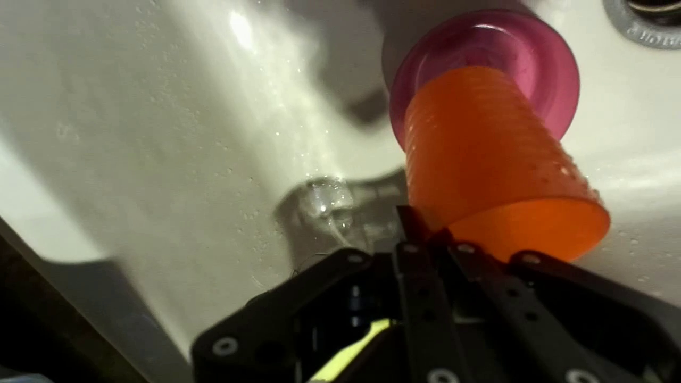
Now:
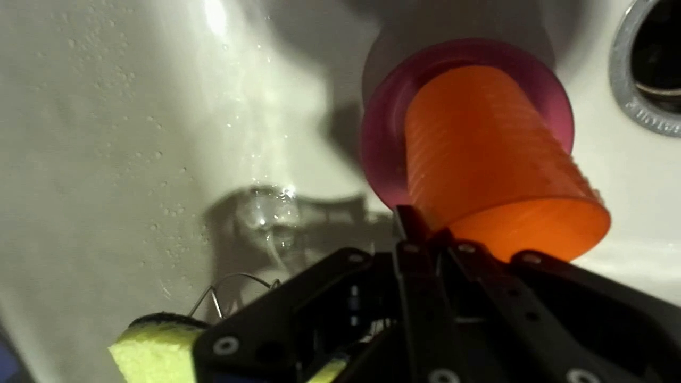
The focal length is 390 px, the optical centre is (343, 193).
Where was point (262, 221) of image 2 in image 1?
[322, 209]
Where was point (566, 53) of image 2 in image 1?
out of view
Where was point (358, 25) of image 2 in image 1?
[368, 22]
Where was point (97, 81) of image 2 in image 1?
[175, 123]
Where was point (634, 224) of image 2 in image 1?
[661, 137]
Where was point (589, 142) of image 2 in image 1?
[599, 73]
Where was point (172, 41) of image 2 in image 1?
[219, 76]
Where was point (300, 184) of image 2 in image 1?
[347, 170]
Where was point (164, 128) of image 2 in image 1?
[229, 149]
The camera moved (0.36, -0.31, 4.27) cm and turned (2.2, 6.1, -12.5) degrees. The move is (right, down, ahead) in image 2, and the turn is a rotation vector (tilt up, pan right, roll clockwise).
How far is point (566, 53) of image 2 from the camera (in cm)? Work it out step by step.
In image 1: out of view, so can't triangulate
Depth by eye ≈ 23.7 cm
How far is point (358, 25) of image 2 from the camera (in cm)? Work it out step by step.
In image 1: (368, 22)
Lens distortion: small
With the camera's turn undone = (368, 22) rotated by (-2.2, -6.1, 12.5) degrees = (361, 45)
Disparity in y = 45 - 25 = 20 px
Pixels from centre = 45 - 193 = -148 px
Depth = (focal length × move down - pixels from centre × move ahead) / disparity = (390 × (-0.31) - (-148) × 4.27) / 20 = (-120.9 - (-631.96)) / 20 = 511.06 / 20 = 25.6 cm
